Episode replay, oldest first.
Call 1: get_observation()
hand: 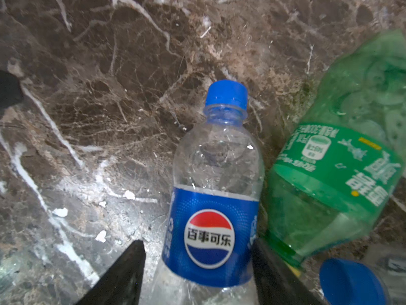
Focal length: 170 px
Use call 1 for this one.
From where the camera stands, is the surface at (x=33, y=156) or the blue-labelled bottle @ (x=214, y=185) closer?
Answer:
blue-labelled bottle @ (x=214, y=185)
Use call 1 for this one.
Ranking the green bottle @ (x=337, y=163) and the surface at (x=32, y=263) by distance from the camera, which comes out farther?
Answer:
surface at (x=32, y=263)
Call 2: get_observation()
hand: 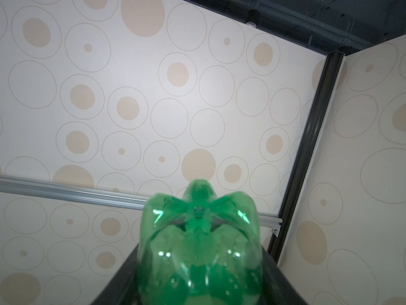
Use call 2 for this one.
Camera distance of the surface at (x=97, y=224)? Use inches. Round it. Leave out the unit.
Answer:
20
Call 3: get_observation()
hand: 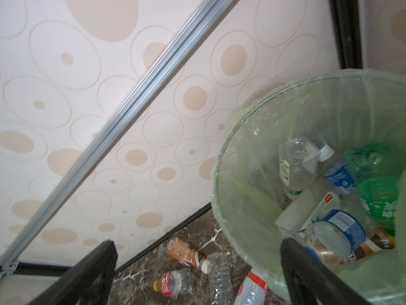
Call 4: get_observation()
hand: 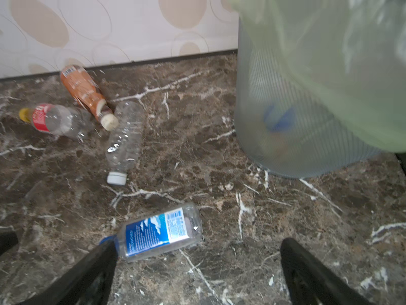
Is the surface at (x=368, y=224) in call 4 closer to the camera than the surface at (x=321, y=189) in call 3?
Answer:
Yes.
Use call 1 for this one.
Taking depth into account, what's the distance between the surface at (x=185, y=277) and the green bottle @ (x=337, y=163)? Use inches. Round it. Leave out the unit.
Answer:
4
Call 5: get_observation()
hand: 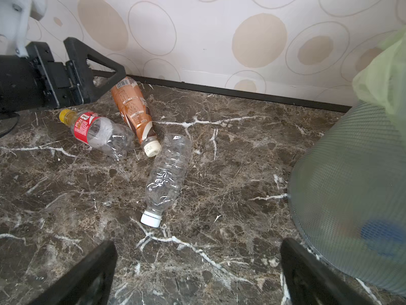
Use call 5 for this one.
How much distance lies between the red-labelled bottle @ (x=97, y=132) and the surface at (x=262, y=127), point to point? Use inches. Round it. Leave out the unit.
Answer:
13
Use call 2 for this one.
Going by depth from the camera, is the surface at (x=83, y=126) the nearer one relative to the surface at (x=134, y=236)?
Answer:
Yes.
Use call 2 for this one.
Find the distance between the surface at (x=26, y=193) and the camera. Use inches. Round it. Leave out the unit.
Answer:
17
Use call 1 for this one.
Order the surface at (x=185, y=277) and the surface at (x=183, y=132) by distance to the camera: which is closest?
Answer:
surface at (x=185, y=277)
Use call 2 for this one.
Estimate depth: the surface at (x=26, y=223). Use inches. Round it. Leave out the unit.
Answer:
18
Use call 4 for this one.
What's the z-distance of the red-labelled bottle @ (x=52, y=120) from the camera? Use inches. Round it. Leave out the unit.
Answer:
13
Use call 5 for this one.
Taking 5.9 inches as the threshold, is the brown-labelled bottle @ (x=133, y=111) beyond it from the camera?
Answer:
Yes.
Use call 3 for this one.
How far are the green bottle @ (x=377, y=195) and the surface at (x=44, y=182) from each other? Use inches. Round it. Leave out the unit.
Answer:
28
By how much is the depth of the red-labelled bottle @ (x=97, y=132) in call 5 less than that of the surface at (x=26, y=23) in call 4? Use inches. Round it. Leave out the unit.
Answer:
3
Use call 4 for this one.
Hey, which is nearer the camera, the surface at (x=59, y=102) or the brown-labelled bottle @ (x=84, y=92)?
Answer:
brown-labelled bottle @ (x=84, y=92)
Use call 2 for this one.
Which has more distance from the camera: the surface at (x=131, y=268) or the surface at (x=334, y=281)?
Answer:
surface at (x=334, y=281)
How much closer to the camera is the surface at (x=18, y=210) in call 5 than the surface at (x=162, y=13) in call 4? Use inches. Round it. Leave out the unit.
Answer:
3
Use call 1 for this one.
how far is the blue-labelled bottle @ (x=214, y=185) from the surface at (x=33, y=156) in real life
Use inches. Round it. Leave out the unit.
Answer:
6
